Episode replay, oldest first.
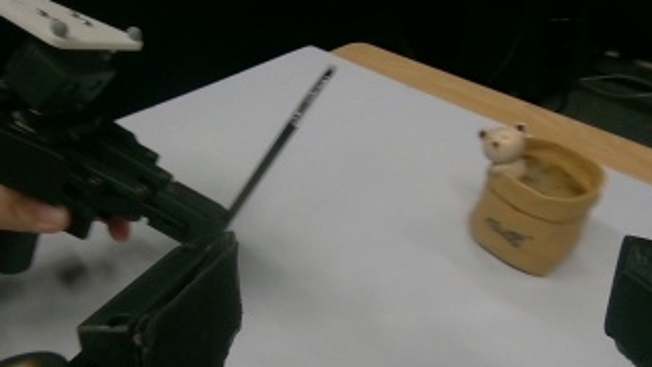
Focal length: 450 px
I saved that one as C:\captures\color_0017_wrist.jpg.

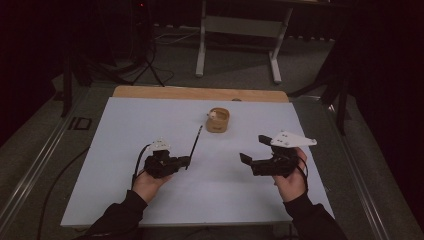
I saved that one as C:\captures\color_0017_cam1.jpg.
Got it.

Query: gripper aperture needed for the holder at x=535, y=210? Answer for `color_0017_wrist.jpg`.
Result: 75mm
